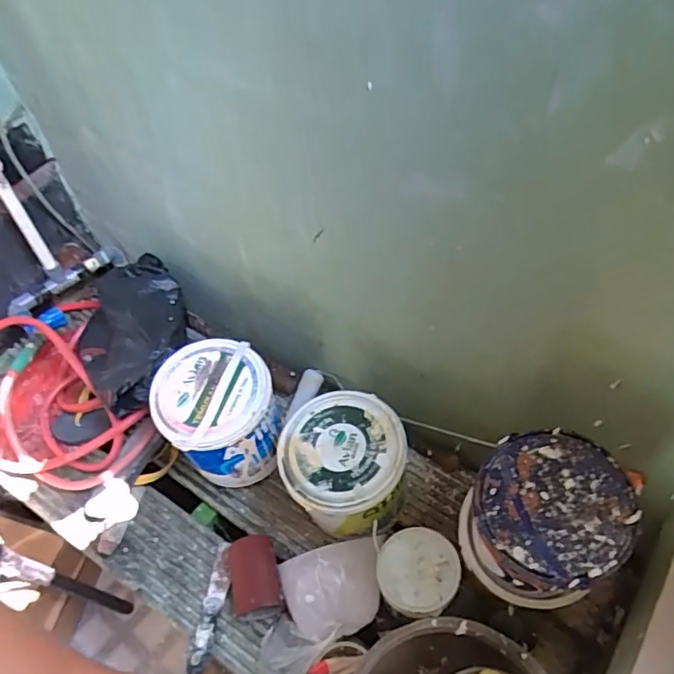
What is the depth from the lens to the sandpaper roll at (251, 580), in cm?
86.7
